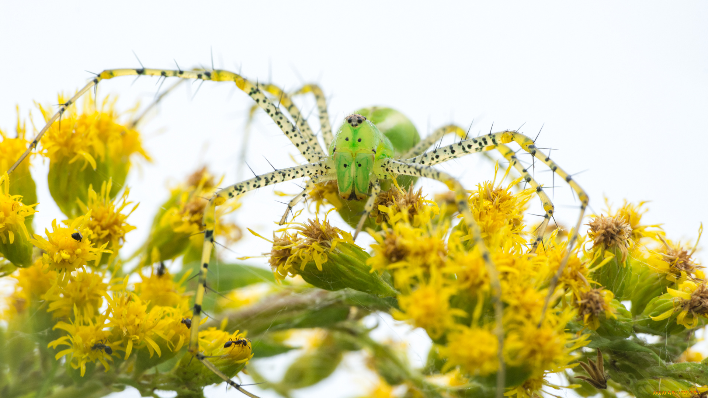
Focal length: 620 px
the yellow goldenrod flower at x=323, y=258 measured width = 0.6 centimeters
max dimension of the yellow goldenrod flower at x=323, y=258 = 1.2 centimeters
the yellow goldenrod flower at x=323, y=258 distance to camera = 4.7 centimeters
the yellow flower cluster at x=88, y=151 real width = 1.1 centimeters
Euclidean distance the yellow goldenrod flower at x=323, y=258 to the green lynx spider at x=352, y=173 = 0.9 centimeters
the green lynx spider at x=352, y=173 depth estimate = 5.3 centimeters
